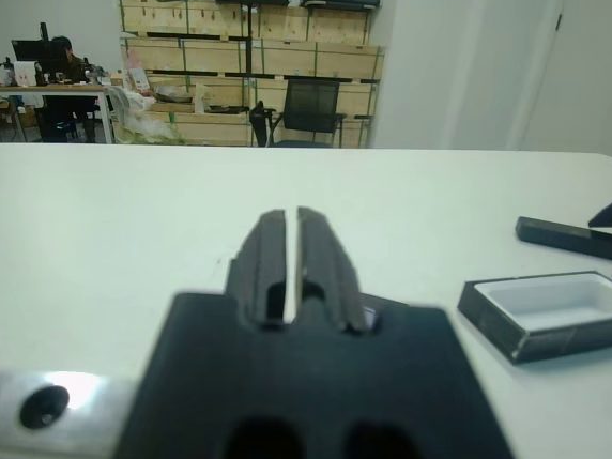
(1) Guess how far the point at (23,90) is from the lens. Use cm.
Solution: I'd estimate 218.9 cm.
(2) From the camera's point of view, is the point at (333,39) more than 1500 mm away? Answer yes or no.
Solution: yes
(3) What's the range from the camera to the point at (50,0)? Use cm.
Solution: Its depth is about 279.9 cm.
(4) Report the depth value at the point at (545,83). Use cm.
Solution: That's 232.6 cm.
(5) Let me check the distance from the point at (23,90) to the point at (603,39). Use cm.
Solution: About 383.0 cm apart.
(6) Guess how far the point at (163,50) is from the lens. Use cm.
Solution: That's 217.5 cm.
